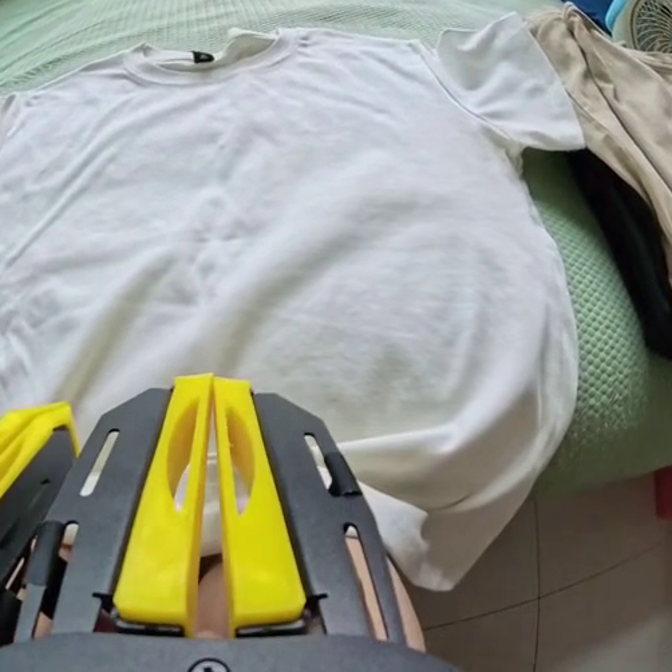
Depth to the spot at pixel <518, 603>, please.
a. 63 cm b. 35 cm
a
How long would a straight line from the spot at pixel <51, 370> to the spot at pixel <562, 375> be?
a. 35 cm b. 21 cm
a
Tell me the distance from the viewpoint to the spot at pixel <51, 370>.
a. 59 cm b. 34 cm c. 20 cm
c
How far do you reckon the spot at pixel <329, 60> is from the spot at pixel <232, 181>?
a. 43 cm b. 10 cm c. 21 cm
c
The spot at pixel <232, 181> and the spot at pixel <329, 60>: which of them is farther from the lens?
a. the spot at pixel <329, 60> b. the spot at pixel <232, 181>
a
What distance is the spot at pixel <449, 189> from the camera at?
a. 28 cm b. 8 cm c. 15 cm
a
